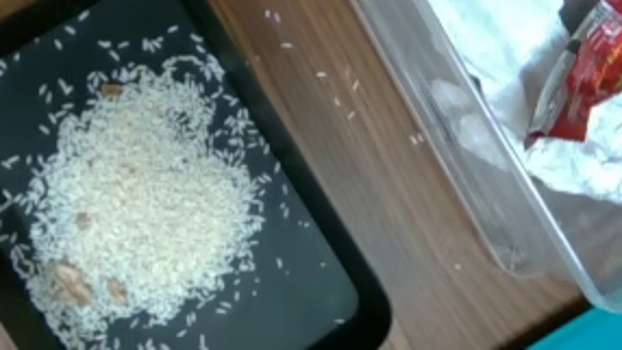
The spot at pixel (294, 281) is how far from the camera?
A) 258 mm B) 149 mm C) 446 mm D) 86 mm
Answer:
C)
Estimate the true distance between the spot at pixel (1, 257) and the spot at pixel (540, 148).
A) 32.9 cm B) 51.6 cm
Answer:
A)
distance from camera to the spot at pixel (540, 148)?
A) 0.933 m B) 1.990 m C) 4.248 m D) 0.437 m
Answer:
D)
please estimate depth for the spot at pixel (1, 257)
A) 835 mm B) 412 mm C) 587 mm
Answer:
B)
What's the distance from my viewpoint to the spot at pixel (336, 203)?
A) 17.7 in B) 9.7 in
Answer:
A)
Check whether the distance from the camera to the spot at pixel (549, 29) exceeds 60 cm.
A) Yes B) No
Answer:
B)
